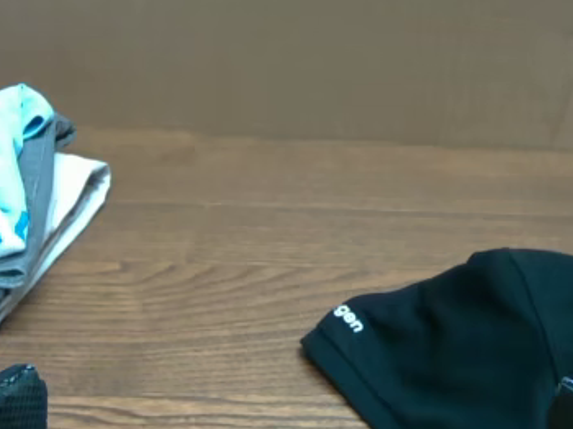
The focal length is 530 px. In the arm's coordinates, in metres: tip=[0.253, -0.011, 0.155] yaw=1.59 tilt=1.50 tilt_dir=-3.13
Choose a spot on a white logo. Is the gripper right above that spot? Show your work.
White logo: at (341, 311)
Where the gripper would land: below the picture
Error right in the picture ≈ 0.039 m
Error up in the picture ≈ 0.191 m
Picture right, in the arm's axes = (cos(yaw), sin(yaw)) = (cos(1.59), sin(1.59)) = (-0.019, 1.000)
Picture up, in the arm's axes = (-sin(yaw), cos(yaw)) = (-1.000, -0.019)
Move = error right · picture right + error up · picture up = 0.039 · (-0.019, 1.000) + 0.191 · (-1.000, -0.019) = (-0.192, 0.035) m
New position = tip + move = (0.253, -0.011) + (-0.192, 0.035) = (0.061, 0.024) m
Distance to move = √((-0.192)² + 0.035²) = 0.195 m
Lined up (within 0.02 m)? 0.195 ≥ 0.02, so no
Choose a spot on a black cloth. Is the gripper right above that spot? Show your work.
Black cloth: at (447, 354)
Where the gripper would land: below the picture
Error right in the picture ≈ 0.096 m
Error up in the picture ≈ 0.153 m
Picture right, in the arm's axes = (cos(yaw), sin(yaw)) = (cos(1.59), sin(1.59)) = (-0.019, 1.000)
Picture up, in the arm's axes = (-sin(yaw), cos(yaw)) = (-1.000, -0.019)
Move = error right · picture right + error up · picture up = 0.096 · (-0.019, 1.000) + 0.153 · (-1.000, -0.019) = (-0.155, 0.093) m
New position = tip + move = (0.253, -0.011) + (-0.155, 0.093) = (0.098, 0.082) m
Distance to move = √((-0.155)² + 0.093²) = 0.181 m
Lined up (within 0.02 m)? 0.181 ≥ 0.02, so no
